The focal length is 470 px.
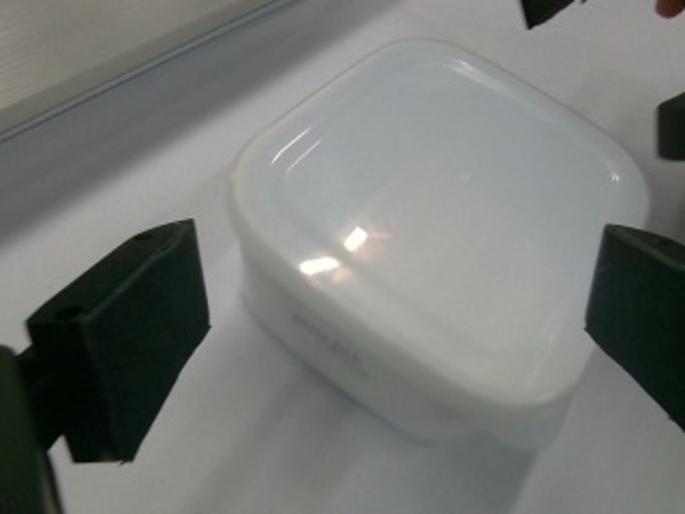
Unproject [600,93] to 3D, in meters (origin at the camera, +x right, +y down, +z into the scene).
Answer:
(0.173, -0.110, 0.300)

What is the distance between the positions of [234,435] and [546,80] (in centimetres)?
28.3

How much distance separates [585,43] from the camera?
331mm

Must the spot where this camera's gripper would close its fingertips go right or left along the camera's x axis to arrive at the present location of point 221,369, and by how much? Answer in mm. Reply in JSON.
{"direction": "left", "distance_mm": 58}

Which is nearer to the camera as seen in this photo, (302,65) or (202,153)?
(202,153)

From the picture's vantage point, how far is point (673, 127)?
0.404 ft

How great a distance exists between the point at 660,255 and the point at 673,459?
14.6 cm

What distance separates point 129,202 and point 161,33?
0.096 metres

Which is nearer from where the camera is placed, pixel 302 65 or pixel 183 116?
pixel 183 116

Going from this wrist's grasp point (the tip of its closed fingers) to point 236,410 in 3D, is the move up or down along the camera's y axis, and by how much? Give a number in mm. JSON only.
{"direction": "down", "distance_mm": 50}

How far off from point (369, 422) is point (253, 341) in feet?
0.167

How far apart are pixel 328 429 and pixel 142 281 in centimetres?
10.2

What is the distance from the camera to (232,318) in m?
0.176

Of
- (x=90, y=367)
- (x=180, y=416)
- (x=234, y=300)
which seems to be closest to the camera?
(x=90, y=367)

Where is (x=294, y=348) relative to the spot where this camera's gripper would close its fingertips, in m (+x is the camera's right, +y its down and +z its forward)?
(-0.033, 0.031, 0.061)

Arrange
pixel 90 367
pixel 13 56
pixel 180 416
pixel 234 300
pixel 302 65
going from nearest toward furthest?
pixel 90 367 → pixel 180 416 → pixel 234 300 → pixel 13 56 → pixel 302 65

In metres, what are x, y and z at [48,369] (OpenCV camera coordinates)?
(-0.042, 0.016, 0.068)

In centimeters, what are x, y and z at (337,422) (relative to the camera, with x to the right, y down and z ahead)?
(-0.2, 5.8, 16.2)

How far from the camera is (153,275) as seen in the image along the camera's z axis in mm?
82

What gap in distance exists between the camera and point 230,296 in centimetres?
18.1

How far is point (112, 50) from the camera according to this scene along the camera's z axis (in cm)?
22.2

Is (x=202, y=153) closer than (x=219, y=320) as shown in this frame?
No

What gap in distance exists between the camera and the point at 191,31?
246 mm

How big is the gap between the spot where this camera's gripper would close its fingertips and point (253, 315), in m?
0.086

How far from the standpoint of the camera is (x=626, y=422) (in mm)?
179

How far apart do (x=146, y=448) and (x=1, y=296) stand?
2.99 inches

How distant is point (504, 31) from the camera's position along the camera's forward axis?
12.63 inches
